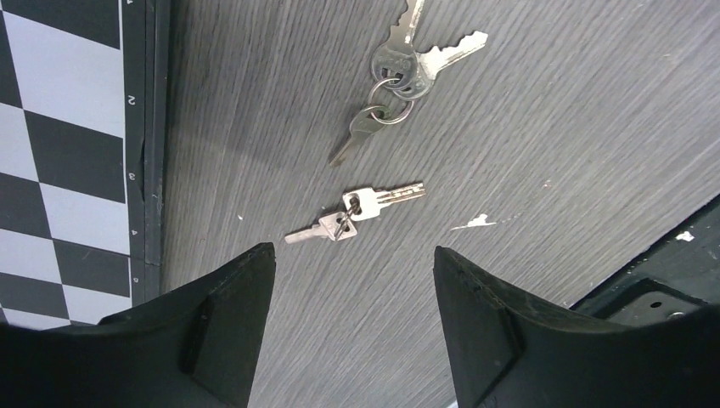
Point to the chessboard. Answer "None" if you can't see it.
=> <68, 127>
